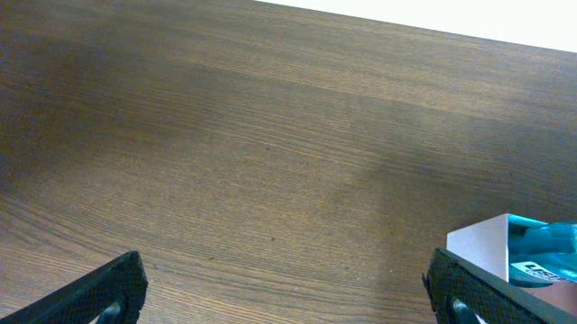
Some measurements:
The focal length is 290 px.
Input: Would moving the gripper 0.044 m in its pointing direction leave it still before the mouthwash bottle at (544, 244)?
(A) Yes
(B) No
Output: A
Input: The gripper needs to line up with the mouthwash bottle at (544, 244); what side-to-side move does that take?
(A) right: 0.182 m
(B) left: 0.182 m
Output: A
